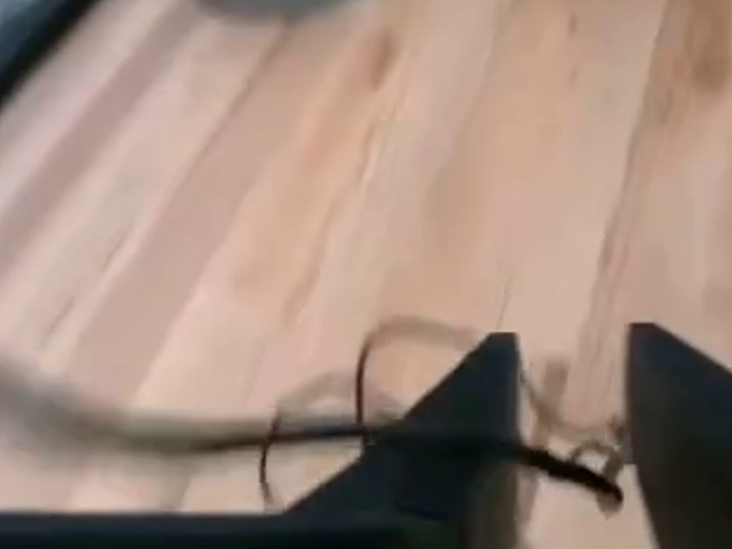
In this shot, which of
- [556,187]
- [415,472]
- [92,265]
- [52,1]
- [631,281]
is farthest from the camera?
[52,1]

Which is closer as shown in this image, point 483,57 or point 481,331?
point 481,331

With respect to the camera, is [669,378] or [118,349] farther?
[118,349]

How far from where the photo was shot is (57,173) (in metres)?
0.435

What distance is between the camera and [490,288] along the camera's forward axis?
333 mm

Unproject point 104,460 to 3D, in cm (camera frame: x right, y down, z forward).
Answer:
(-10.3, 7.4, 33.3)

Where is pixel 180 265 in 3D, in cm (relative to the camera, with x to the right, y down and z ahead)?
(-8.5, -0.5, 38.1)

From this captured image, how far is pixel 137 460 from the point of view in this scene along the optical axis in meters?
0.329

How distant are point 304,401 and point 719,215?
7.84 inches

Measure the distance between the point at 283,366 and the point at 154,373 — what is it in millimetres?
57

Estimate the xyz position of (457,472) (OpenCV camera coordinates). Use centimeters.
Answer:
(0.8, 1.7, 6.5)

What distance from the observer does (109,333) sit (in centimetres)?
36.8

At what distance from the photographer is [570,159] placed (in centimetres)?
36.1

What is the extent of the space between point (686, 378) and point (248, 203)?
1.076 ft

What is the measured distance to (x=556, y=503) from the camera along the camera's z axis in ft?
0.907

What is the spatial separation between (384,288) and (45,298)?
163 millimetres

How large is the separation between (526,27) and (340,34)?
0.359 ft

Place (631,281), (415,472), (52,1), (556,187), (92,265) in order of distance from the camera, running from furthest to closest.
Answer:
(52,1) → (92,265) → (556,187) → (631,281) → (415,472)

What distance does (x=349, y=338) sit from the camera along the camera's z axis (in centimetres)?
33.6

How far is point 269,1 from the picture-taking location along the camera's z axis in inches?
18.17

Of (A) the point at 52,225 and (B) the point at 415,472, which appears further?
(A) the point at 52,225

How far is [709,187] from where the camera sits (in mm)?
333

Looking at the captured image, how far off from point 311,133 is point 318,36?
78 mm
